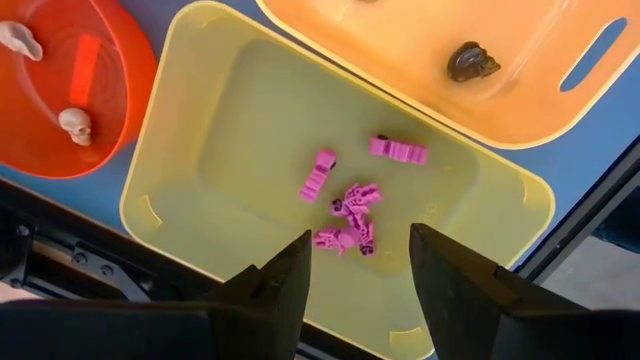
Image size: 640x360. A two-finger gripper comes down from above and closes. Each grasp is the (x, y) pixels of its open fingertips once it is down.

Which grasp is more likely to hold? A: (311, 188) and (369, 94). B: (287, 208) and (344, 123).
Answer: B

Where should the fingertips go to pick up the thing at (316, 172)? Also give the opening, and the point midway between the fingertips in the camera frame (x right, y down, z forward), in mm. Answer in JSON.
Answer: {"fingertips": [[296, 160], [342, 183]], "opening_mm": 34, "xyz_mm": [-2, -7, 213]}

